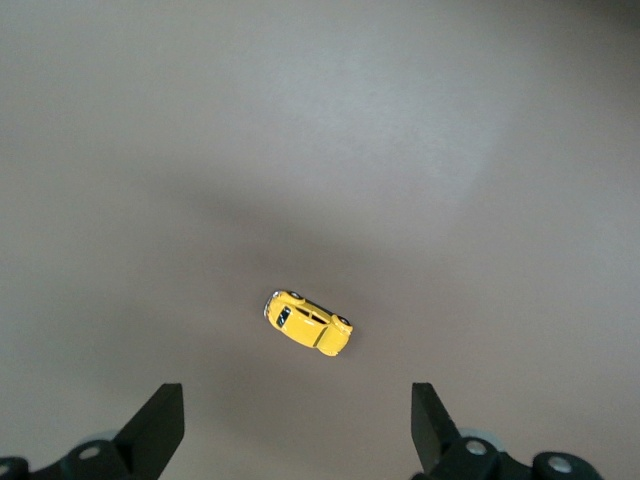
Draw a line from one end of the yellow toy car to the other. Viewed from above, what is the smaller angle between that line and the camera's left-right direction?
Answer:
Roughly 31°
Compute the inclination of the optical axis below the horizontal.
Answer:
Roughly 77°
